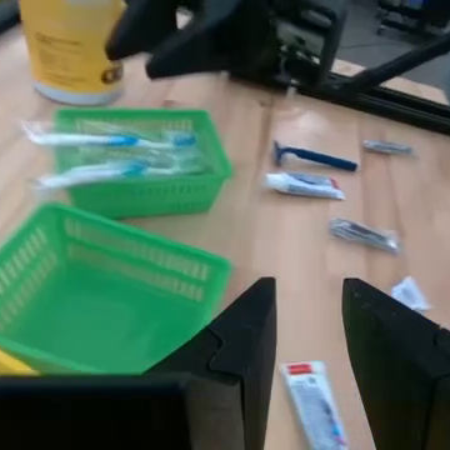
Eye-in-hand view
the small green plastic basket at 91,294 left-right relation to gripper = Left.
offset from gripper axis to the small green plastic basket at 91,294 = 6.2 inches left, 4.1 inches down.
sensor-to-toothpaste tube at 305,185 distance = 18.4 inches.
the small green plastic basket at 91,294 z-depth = 12.8 inches.
